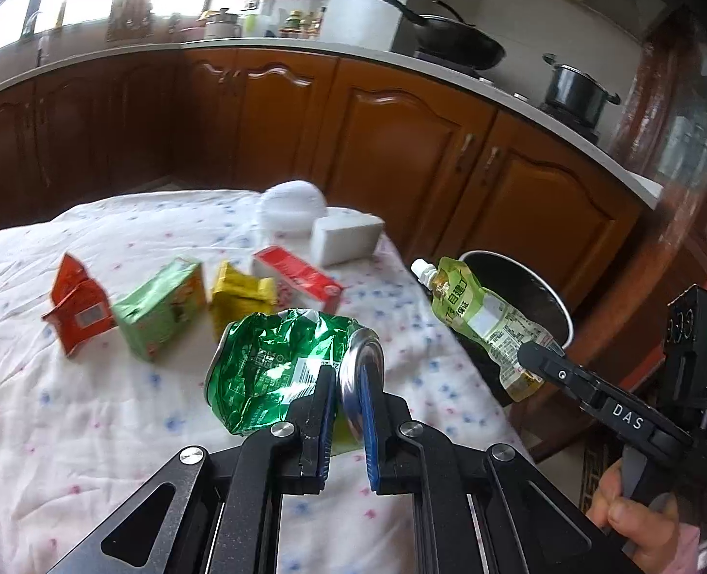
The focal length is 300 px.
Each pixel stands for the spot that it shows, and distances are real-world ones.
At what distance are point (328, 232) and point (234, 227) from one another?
127 millimetres

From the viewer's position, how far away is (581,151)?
487 millimetres

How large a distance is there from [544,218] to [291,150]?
0.772 meters

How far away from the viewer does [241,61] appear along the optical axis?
0.786 meters

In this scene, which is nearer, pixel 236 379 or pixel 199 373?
pixel 236 379

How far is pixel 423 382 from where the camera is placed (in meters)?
0.252

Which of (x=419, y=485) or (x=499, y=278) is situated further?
(x=499, y=278)

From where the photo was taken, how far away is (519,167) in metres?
0.597

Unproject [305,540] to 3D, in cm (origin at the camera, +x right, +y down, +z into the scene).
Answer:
(-2.8, 15.4, 13.2)

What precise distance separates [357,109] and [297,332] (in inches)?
30.60

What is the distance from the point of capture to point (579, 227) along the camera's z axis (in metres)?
0.575

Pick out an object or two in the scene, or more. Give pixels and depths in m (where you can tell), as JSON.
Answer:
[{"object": "white box", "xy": [345, 240], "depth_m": 0.322}, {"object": "red-white carton", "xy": [296, 279], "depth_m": 0.245}, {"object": "yellow wrapper", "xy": [238, 293], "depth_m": 0.215}, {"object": "orange wrapper", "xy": [78, 308]}, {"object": "white foam net", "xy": [289, 208]}, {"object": "crushed green can", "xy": [272, 366], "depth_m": 0.123}]

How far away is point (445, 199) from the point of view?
73.4 centimetres

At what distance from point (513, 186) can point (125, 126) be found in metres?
1.480

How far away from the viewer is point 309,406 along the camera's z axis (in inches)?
3.41

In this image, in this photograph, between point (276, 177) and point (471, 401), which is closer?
point (471, 401)

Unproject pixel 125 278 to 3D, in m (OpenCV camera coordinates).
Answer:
(-0.231, -0.011, 0.239)

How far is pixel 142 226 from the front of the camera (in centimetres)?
30.3
